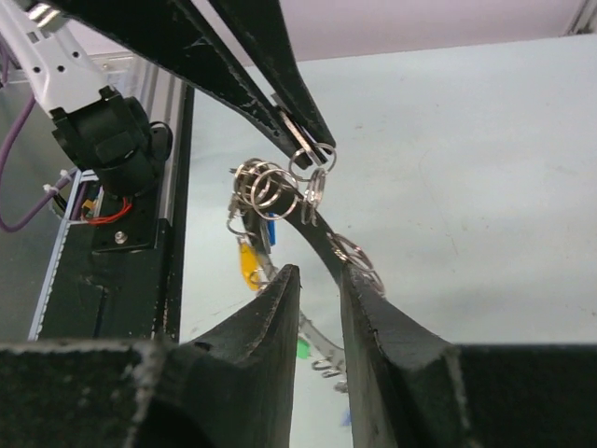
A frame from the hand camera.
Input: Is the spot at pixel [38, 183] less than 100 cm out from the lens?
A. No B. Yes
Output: B. Yes
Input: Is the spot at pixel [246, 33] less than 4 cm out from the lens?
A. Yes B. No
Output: B. No
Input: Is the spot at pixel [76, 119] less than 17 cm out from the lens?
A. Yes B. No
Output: B. No
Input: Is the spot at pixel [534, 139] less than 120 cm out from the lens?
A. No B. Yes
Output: B. Yes
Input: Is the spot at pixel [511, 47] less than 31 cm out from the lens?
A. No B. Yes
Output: A. No
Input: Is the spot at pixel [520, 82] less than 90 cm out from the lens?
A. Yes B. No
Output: A. Yes
